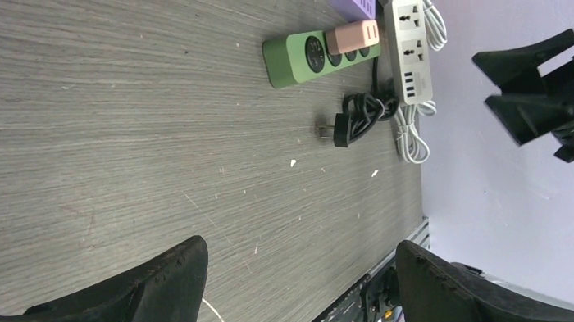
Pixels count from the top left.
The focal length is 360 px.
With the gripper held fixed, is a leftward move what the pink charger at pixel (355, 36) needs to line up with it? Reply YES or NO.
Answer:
YES
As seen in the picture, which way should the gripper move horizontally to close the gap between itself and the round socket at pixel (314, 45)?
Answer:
Right
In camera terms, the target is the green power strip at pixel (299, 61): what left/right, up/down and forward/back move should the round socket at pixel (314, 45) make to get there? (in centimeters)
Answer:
1.5 cm to the left, 2.4 cm down and 1.9 cm back
